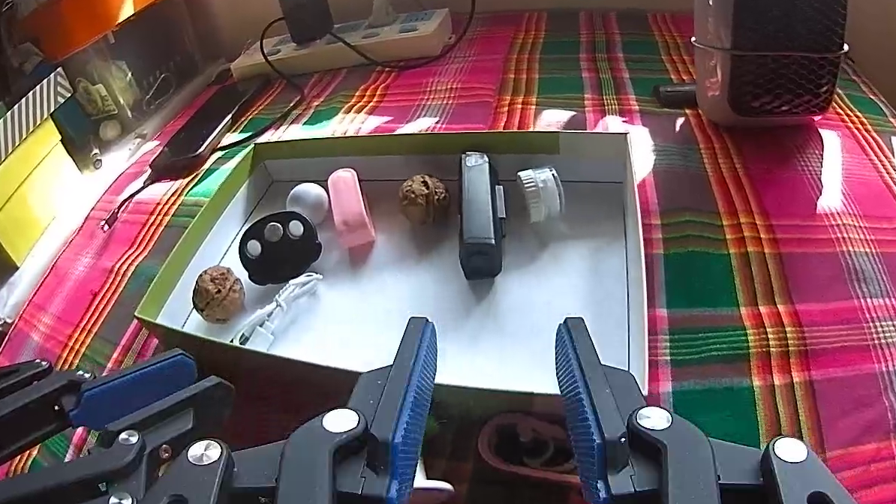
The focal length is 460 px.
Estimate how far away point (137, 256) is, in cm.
27.2
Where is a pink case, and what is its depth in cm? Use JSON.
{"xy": [350, 215], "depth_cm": 23.6}
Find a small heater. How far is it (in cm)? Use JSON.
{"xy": [771, 1], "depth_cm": 21.9}
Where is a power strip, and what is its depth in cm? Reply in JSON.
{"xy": [421, 32], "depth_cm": 41.5}
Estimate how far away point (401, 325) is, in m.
0.21
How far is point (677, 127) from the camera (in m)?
0.30
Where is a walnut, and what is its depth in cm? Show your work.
Location: (421, 195)
Endpoints: (424, 175), (424, 224)
Size in the image = 224 − 175 = 49 px
Actual size ≈ 2.6 cm
Depth = focal length × actual size / size in the image = 460 × 2.6 / 49 = 24.4 cm
